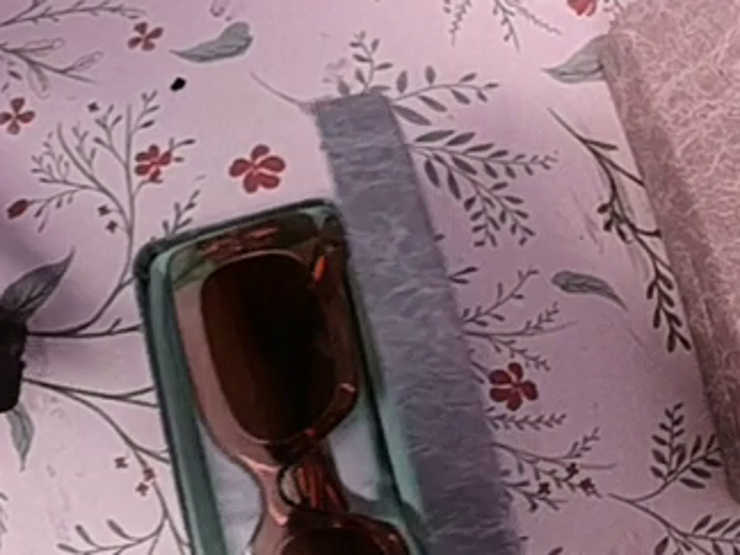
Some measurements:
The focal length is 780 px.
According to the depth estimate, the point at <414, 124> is 0.25 m from the camera.
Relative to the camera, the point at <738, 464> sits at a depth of 0.21 m.
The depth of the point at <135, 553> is 0.22 m.
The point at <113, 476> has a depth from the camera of 0.22 m.
